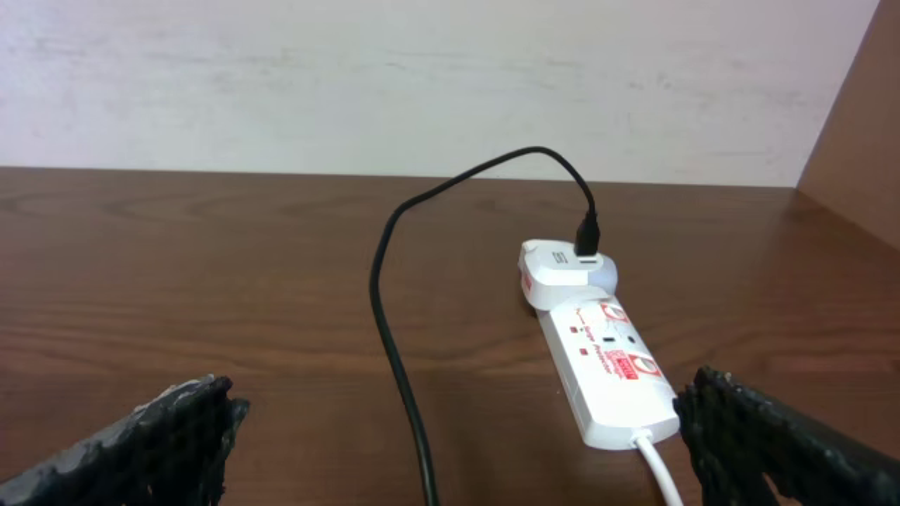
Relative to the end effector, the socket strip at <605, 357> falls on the right.
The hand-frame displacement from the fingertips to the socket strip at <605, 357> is 4.1 in right, 4.6 in down and 6.8 in forward.
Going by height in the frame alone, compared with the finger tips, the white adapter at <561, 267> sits higher.
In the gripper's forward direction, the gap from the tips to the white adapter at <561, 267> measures 9.9 in.
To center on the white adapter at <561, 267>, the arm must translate right.
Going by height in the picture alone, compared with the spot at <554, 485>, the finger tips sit higher.
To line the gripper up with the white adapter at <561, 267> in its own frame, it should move 3.5 in right and 3.6 in down.
